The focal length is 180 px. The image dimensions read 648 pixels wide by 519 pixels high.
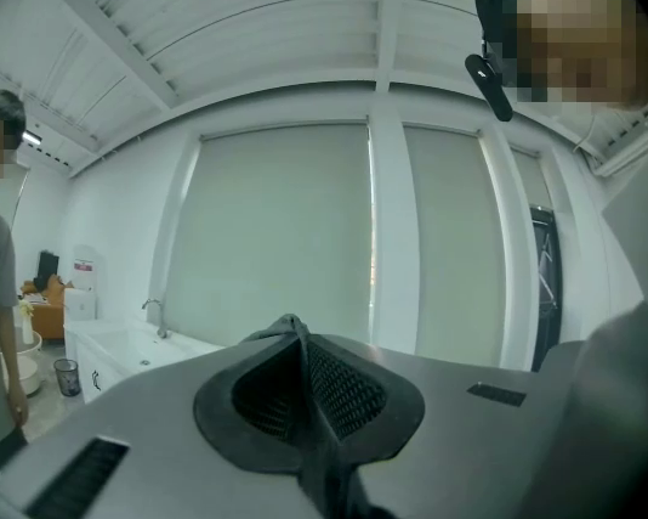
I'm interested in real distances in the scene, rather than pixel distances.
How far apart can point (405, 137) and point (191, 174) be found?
76.44 inches

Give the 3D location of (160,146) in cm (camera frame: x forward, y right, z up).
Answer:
(128.5, -169.9, 119.4)

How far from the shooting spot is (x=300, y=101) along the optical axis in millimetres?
1183

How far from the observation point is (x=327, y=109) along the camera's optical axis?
4.038 feet

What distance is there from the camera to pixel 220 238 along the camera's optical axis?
1.237m

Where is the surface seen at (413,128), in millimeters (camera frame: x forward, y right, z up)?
(1295, 791, 1094)

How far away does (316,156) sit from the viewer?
1.296 m

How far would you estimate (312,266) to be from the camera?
1.169 meters

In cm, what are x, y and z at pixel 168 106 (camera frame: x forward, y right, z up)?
(106.2, -148.6, 150.4)

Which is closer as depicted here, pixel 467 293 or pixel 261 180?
pixel 467 293

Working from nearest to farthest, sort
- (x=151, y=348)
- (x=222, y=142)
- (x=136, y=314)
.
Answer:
(x=151, y=348)
(x=136, y=314)
(x=222, y=142)

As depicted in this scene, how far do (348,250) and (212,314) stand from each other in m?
1.051

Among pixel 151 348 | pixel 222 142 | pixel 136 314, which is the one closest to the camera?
pixel 151 348

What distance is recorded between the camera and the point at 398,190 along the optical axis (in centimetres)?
106.1

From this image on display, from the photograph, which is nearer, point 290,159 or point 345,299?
point 345,299

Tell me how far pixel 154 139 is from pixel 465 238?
3.170 metres

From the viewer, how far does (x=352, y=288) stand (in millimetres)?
1136

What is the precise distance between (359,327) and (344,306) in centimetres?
15.9

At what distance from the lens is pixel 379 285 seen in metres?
1.001

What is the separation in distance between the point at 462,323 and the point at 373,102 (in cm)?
173.6

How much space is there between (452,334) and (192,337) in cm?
182.6

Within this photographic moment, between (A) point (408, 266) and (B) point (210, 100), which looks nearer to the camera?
(A) point (408, 266)

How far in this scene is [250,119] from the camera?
1300 mm
